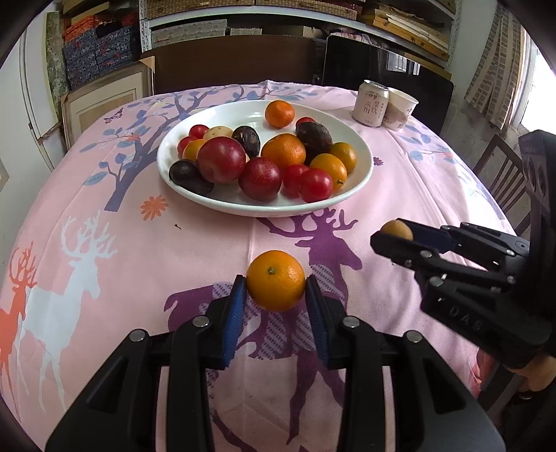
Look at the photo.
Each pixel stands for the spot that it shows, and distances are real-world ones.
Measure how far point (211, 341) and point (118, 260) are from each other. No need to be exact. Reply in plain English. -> The straight-line distance between point (211, 341) and point (118, 260) is 15 cm.
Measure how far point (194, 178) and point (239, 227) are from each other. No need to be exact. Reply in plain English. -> The straight-line distance between point (194, 178) and point (239, 227) is 6 cm.
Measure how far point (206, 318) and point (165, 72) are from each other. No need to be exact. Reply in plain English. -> The straight-line distance between point (206, 318) and point (165, 72) is 118 cm.
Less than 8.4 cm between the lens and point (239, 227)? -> nope
